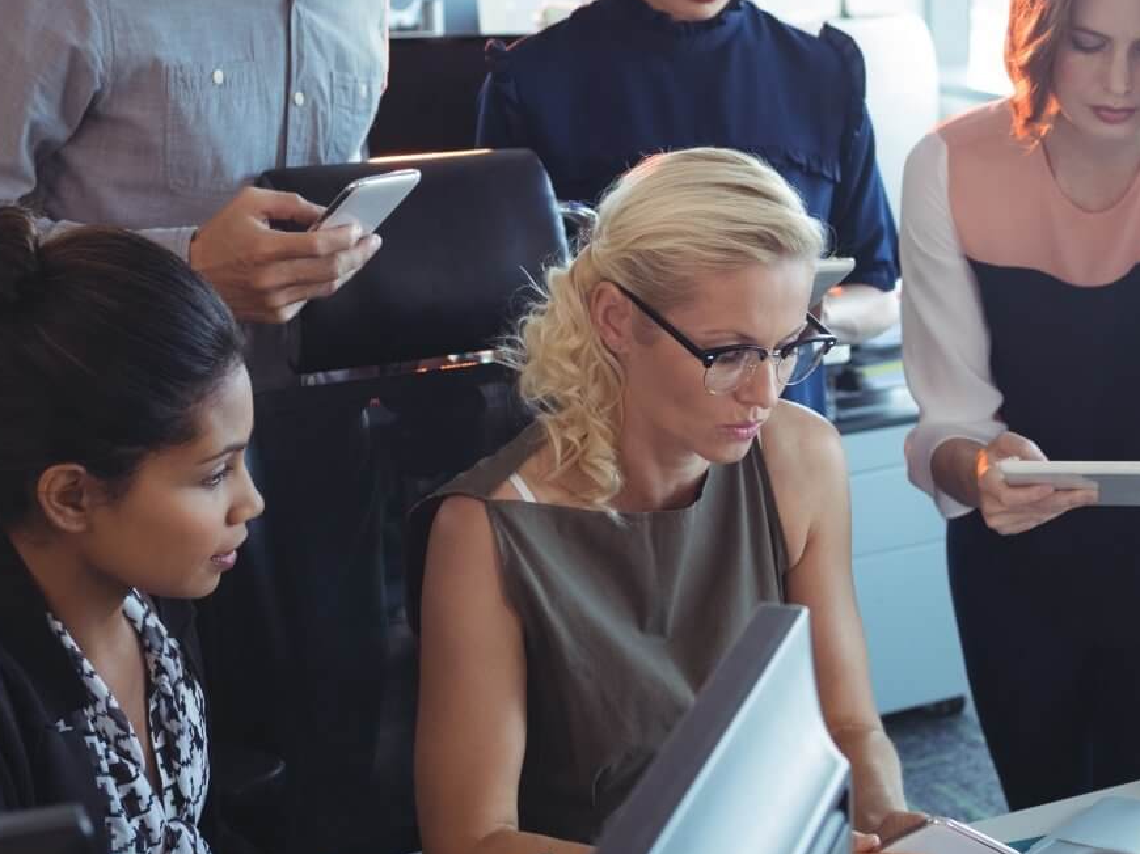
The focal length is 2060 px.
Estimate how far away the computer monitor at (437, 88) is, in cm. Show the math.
Endpoints: (369, 154), (506, 41)
True size: about 27.3 cm
Apparent size = sqrt((506 - 369)^2 + (154 - 41)^2) = 178 px
Depth = focal length * true size / apparent size = 2060 * 27.3 / 178 = 315.9 cm
